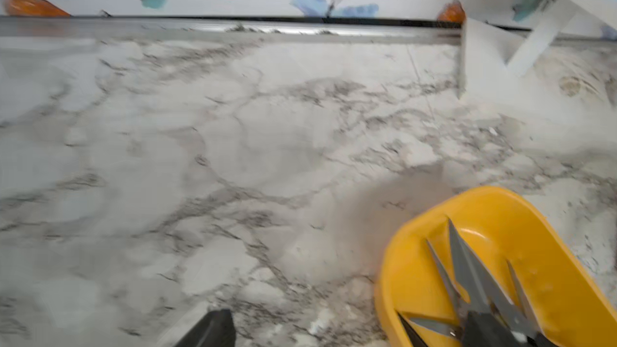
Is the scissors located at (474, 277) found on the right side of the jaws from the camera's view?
yes

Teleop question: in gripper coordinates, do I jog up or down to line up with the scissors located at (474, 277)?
down

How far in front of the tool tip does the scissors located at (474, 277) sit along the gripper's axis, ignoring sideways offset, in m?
roughly 0.141 metres

